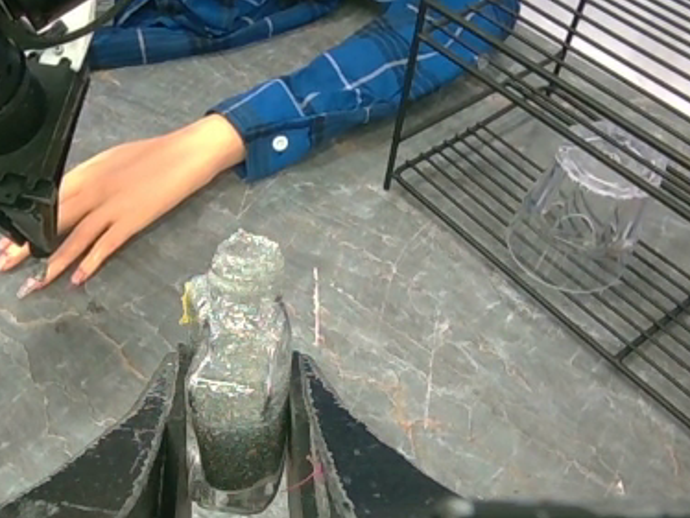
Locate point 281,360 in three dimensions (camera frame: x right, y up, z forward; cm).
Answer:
(-1.1, -1.7, 12.3)

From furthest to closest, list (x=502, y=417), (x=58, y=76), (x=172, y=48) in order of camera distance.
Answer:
(x=172, y=48), (x=502, y=417), (x=58, y=76)

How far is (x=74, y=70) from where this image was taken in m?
0.401

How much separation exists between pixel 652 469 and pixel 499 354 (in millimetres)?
111

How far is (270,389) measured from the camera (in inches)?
4.57

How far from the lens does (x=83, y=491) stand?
0.257ft

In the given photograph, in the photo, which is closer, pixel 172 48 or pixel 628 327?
pixel 628 327

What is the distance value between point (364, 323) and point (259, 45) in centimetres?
33.8

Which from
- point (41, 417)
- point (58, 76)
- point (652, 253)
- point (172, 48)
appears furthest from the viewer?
point (172, 48)

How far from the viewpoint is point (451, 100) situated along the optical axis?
66.7cm

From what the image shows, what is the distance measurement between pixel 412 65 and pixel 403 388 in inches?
8.55

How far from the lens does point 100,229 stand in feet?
1.672

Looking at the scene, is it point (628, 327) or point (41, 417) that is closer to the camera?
point (41, 417)

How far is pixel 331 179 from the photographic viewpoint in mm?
592

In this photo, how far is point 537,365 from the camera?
49.5cm

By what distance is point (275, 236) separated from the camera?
54.7 centimetres

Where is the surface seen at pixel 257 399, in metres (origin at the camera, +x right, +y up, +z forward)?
(-0.014, -0.022, 0.114)

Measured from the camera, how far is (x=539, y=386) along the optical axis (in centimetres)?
48.4

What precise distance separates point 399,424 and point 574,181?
188 mm

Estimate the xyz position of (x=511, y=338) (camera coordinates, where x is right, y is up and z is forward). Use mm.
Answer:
(112, -54, 507)

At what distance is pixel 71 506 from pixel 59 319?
1.450ft

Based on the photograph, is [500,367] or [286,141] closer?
[500,367]

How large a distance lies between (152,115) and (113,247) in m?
0.170
